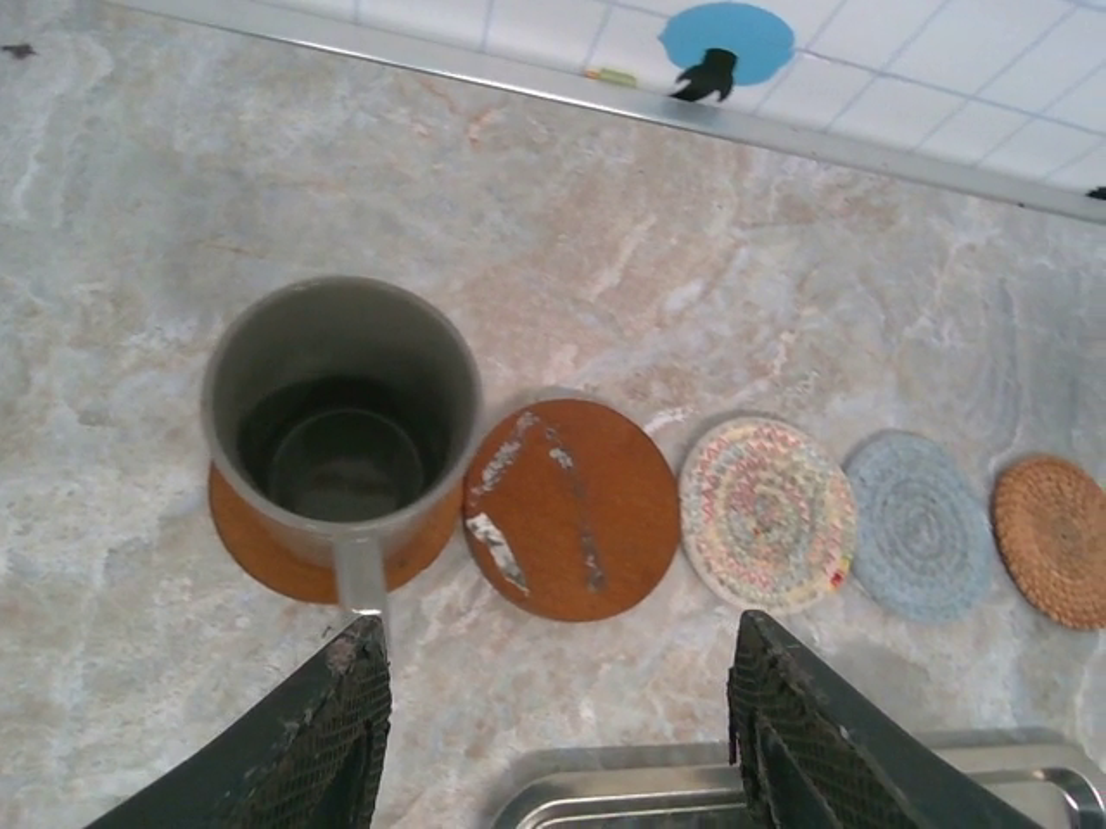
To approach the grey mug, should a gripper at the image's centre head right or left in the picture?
Left

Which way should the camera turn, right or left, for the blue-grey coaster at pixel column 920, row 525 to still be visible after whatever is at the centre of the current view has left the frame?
Right

